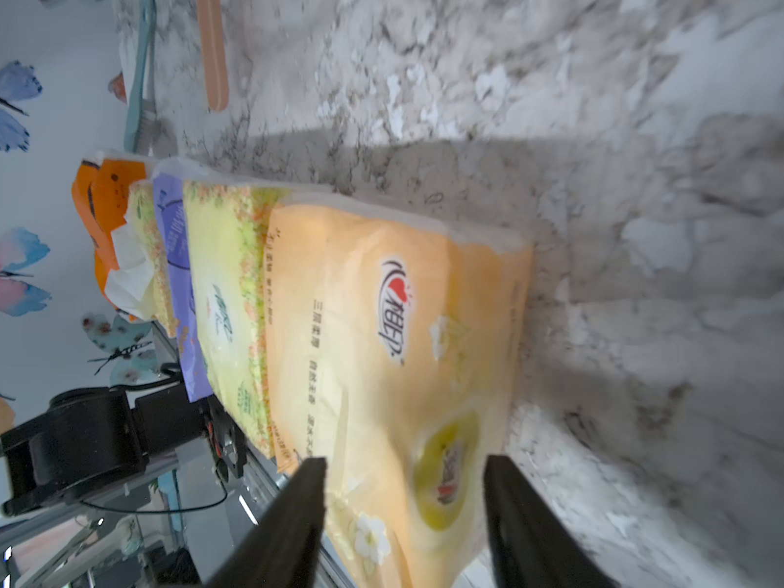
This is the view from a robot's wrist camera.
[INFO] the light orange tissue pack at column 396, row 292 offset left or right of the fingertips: left: 1mm
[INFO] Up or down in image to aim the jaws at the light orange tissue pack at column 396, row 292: up
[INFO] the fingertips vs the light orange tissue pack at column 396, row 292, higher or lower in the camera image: lower
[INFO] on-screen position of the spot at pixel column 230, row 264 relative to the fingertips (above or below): above
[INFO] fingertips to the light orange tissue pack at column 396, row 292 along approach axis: 15mm
